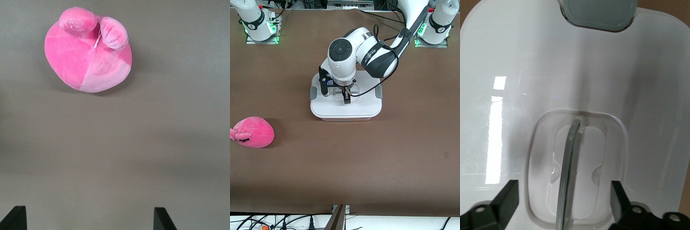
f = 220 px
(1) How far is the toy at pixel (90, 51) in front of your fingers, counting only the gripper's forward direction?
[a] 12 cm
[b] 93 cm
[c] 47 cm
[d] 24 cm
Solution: d
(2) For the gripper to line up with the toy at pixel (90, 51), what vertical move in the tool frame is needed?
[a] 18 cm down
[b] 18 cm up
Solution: b
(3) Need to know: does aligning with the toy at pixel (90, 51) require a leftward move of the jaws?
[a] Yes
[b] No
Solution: a
